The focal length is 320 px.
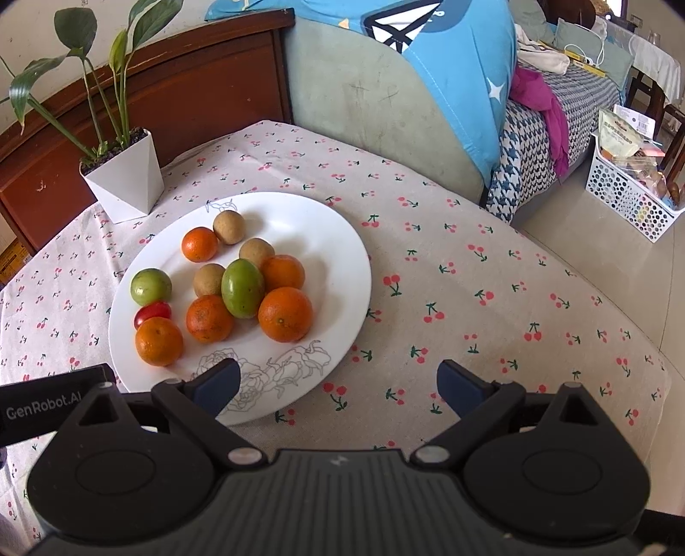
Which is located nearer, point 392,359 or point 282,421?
point 282,421

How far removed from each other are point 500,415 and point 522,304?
0.552 ft

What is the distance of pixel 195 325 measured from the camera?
0.599 feet

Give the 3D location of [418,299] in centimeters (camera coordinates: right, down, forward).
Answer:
(5.6, 0.8, 21.5)

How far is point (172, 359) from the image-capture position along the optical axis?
0.181m

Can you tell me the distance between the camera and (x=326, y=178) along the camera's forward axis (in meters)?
0.310

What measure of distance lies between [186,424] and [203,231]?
19.7cm

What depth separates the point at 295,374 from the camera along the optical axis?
0.174 meters

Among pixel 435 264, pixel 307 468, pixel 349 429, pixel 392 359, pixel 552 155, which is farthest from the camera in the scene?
pixel 552 155

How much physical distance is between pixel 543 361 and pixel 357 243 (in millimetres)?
157

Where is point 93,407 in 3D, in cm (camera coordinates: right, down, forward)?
(-6.6, 3.3, 6.4)

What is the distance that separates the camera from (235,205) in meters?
0.273

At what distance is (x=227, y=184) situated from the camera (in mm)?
330

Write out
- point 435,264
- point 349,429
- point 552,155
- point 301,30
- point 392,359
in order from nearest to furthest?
point 349,429 < point 392,359 < point 435,264 < point 301,30 < point 552,155

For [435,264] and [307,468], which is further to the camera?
[435,264]

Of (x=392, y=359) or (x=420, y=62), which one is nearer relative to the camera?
(x=392, y=359)

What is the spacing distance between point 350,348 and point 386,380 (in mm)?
31

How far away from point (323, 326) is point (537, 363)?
0.144 m

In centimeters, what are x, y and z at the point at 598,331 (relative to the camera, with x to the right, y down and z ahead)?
(20.2, 3.3, 18.4)

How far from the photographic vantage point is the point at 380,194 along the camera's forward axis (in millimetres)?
286

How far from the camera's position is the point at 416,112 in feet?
0.986

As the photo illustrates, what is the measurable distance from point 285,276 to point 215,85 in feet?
1.101

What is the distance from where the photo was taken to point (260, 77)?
38.4 cm
